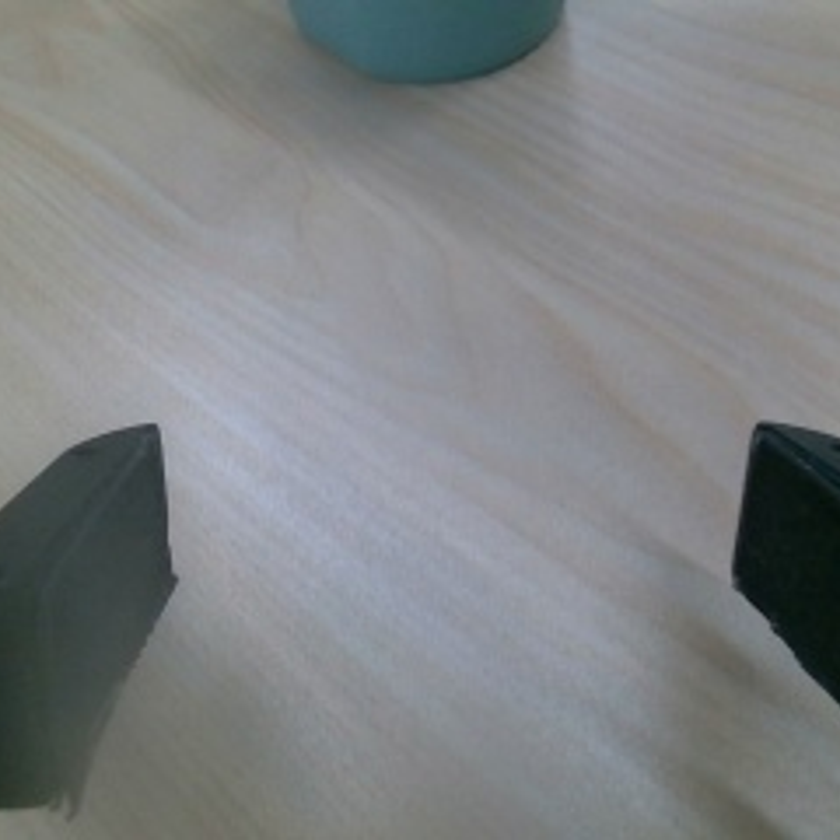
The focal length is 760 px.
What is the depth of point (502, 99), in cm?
17.9
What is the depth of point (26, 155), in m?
0.18
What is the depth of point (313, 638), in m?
0.12
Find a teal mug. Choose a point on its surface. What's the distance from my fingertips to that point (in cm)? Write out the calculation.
Where the fingertips would meet: pixel (444, 463), depth ≈ 11.2 cm
Teal mug: pixel (404, 40), depth ≈ 17.3 cm
Forward = object depth - fingertip depth = 17.3 - 11.2 = 6.1 cm
Right of the fingertips ≈ -0.4 cm
Down from the fingertips ≈ -9.3 cm
Distance = √(forward² + right² + down²) = √(6.1² + (-0.4)² + (-9.3)²) = 11.1 cm
